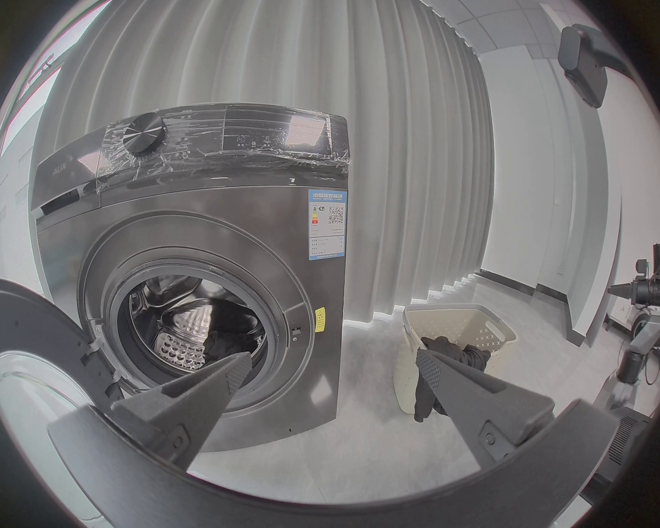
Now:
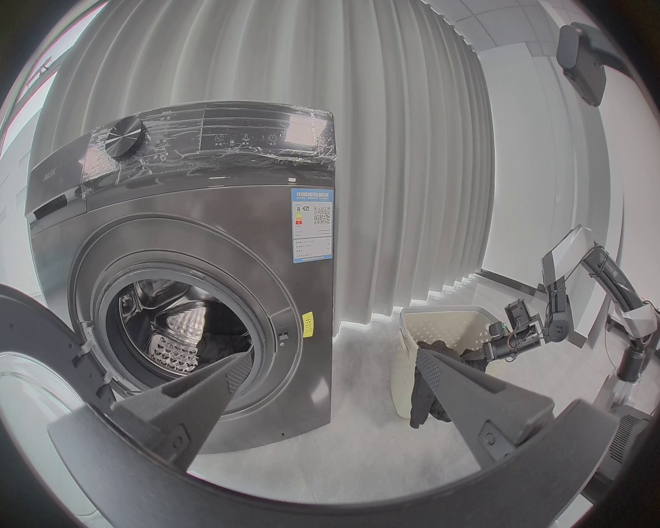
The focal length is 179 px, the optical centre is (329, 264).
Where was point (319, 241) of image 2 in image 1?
[332, 240]
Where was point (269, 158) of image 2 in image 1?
[289, 160]
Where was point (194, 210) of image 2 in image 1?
[217, 208]
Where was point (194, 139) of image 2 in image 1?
[216, 138]
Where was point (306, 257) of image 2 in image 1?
[320, 254]
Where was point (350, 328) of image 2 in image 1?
[352, 326]
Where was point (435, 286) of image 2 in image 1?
[435, 285]
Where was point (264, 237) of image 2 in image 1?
[282, 235]
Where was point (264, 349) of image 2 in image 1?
[278, 343]
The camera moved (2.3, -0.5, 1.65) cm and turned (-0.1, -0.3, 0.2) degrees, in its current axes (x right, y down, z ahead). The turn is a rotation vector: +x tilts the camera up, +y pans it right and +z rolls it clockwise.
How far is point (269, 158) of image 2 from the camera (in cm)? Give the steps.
In image 1: (289, 160)
Lens distortion: too large to triangulate
Depth ≈ 20.0 cm
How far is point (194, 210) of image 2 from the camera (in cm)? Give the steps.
In image 1: (217, 208)
Lens distortion: too large to triangulate
Depth ≈ 18.8 cm
